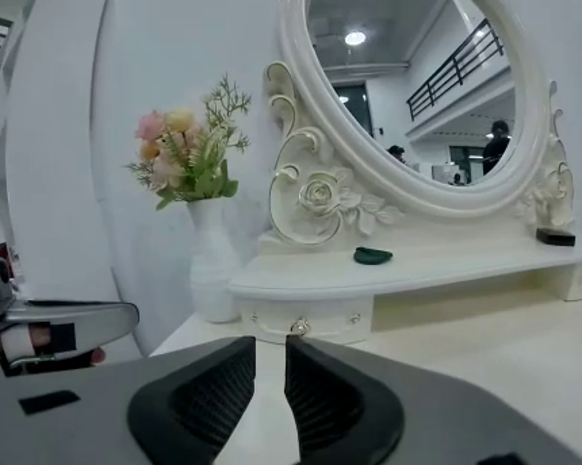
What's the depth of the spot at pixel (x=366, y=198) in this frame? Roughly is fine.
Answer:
31 cm
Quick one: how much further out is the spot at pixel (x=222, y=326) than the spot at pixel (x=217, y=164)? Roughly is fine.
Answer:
6 cm
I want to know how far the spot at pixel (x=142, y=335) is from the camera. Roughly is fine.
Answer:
50 cm
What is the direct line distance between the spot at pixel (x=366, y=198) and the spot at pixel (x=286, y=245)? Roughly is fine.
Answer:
15 cm
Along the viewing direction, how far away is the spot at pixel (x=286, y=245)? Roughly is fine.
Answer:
34 cm
